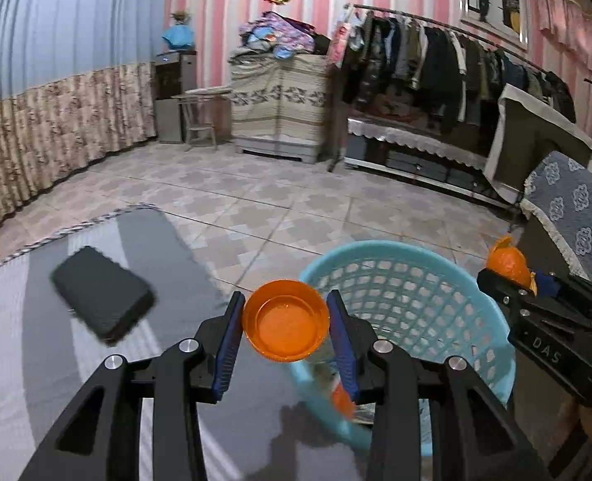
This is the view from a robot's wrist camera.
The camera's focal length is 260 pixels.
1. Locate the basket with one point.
[468, 286]
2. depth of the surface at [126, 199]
1.35 metres
